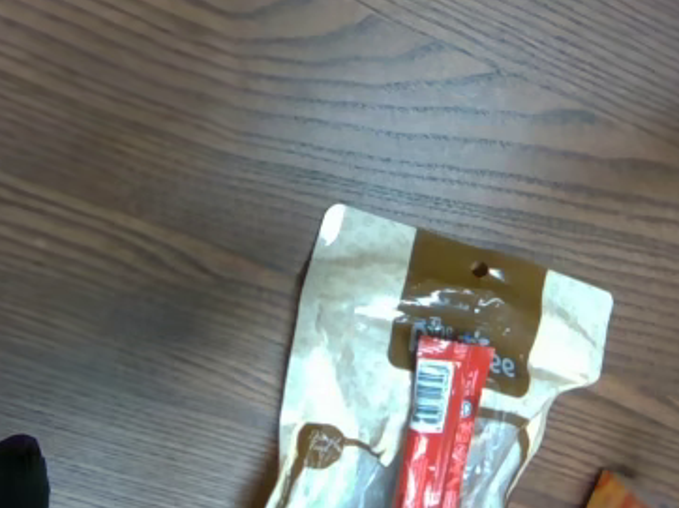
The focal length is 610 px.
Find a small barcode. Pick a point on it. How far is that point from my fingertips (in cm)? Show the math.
Where the fingertips would meet: pixel (351, 470), depth: about 9.5 cm
Small barcode: pixel (432, 385), depth: about 26.4 cm
Ahead = object depth - fingertip depth = 26.4 - 9.5 = 16.9 cm
Right of the fingertips: about 3.3 cm
Down from the fingertips: about 2.3 cm
Distance = sqrt(ahead^2 + right^2 + down^2) = sqrt(16.9^2 + 3.3^2 + 2.3^2) = 17.4 cm
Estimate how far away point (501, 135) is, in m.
0.288
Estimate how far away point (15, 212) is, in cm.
25.9
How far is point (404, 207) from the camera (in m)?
0.287
